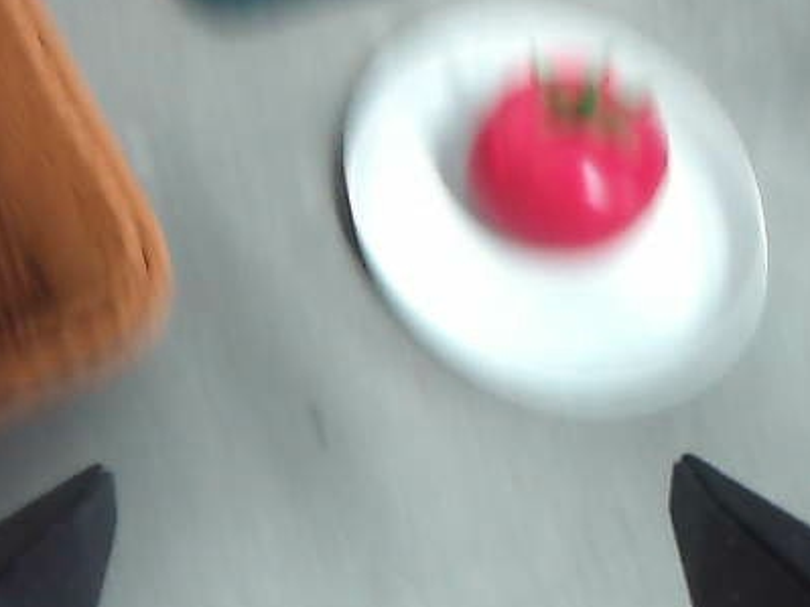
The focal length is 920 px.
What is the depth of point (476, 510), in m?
0.341
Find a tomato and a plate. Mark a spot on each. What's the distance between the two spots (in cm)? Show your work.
Tomato: pixel (567, 157), depth ≈ 35.5 cm
Plate: pixel (626, 335), depth ≈ 38.3 cm
Difference across the image ≈ 7.7 cm
Depth difference = 38.3 − 35.5 = 2.8 cm
Straight-line distance = √(difference across the image² + depth difference²) = √(7.7² + 2.8²) = 8.2 cm
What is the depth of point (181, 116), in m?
0.382
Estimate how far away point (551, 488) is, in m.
0.351
